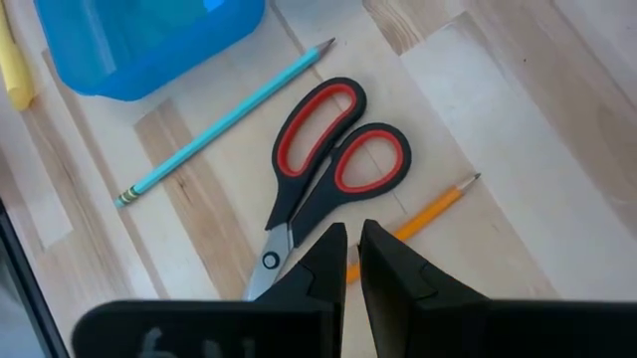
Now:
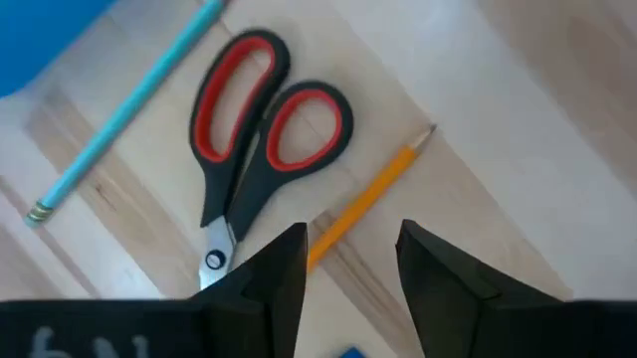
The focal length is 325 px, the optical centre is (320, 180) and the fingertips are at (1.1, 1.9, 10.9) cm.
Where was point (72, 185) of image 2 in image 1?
[161, 178]
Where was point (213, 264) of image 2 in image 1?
[269, 263]
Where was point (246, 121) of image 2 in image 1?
[321, 148]
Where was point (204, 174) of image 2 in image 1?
[278, 185]
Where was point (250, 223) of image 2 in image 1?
[308, 232]
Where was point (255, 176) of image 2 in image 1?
[320, 193]
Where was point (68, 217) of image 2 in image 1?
[148, 205]
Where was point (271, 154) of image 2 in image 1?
[338, 176]
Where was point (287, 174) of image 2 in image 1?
[347, 195]
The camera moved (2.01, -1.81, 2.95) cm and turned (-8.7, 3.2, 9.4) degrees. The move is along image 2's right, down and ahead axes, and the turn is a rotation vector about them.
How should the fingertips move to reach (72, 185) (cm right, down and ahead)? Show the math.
In image 1: (161, 178)
Lens distortion: small
With the camera's turn undone = (161, 178) rotated by (8.7, -3.2, -9.4) degrees = (135, 156)
Disparity in x = 135 - 72 = 63 px
Pixels from centre = 135 - 320 = -185 px
Depth = (focal length × move right - pixels from centre × move ahead) / disparity = (325 × 2.01 - (-185) × 2.95) / 63 = (653.25 - (-545.75)) / 63 = 1199 / 63 = 19.0 cm
Right of the camera ≈ -14.8 cm
Down from the camera ≈ 0.3 cm
Offset = (right, down, depth) - fingertips = (-14.8, 0.3, 19.0) - (1.1, 1.9, 10.9) = (-15.9, -1.6, 8.1) cm
Between the fingers? no
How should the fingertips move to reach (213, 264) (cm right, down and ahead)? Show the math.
In image 1: (269, 263)
Lens distortion: small
With the camera's turn undone = (269, 263) rotated by (8.7, -3.2, -9.4) degrees = (262, 221)
Disparity in x = 262 - 213 = 49 px
Pixels from centre = 262 - 320 = -58 px
Depth = (focal length × move right - pixels from centre × move ahead) / disparity = (325 × 2.01 - (-58) × 2.95) / 49 = (653.25 - (-171.1)) / 49 = 824.35 / 49 = 16.8 cm
Right of the camera = (x - centre x) × depth / focal length = (213 - 320) × 16.8 / 325 = -5.5 cm
Down from the camera = (y - centre y) × depth / focal length = (264 - 180) × 16.8 / 325 = 4.3 cm
Offset = (right, down, depth) - fingertips = (-5.5, 4.3, 16.8) - (1.1, 1.9, 10.9) = (-6.6, 2.4, 5.9) cm
Between the fingers? no
